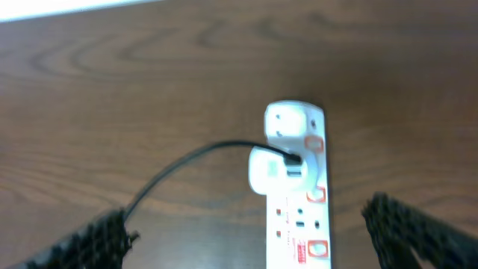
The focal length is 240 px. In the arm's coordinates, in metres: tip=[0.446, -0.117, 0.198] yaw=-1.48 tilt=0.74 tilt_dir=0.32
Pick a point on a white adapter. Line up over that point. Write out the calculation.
White adapter: pixel (293, 184)
Where the gripper would land: (271, 212)
Gap right in the image ≈ 0.025 m
Gap up in the image ≈ 0.028 m
Image right, in the arm's axes = (cos(yaw), sin(yaw)) = (cos(-1.48), sin(-1.48)) = (0.091, -0.996)
Image up, in the arm's axes = (-sin(yaw), cos(yaw)) = (0.996, 0.091)
Move = gap right · image right + gap up · image up = 0.025 · (0.091, -0.996) + 0.028 · (0.996, 0.091) = (0.030, -0.022) m
Goal = tip + move = (0.446, -0.117) + (0.030, -0.022) = (0.476, -0.139) m
Length of the move = √(0.030² + (-0.022)²) = 0.037 m
Lined up before the move (within 0.02 m)? 0.037 ≥ 0.02, so no
